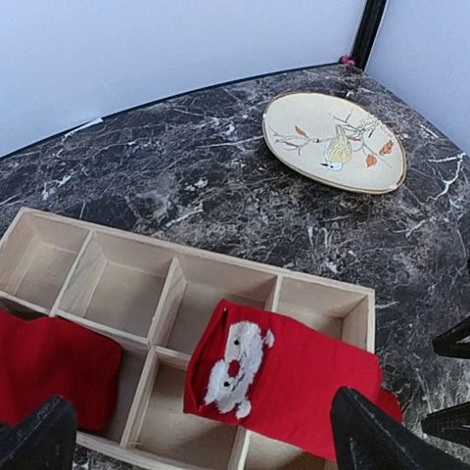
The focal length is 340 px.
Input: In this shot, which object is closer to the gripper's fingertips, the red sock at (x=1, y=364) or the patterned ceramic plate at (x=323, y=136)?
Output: the red sock
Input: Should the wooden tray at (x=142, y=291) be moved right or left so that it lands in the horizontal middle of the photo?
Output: right
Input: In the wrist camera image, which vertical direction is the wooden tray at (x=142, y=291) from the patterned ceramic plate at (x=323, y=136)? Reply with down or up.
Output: down
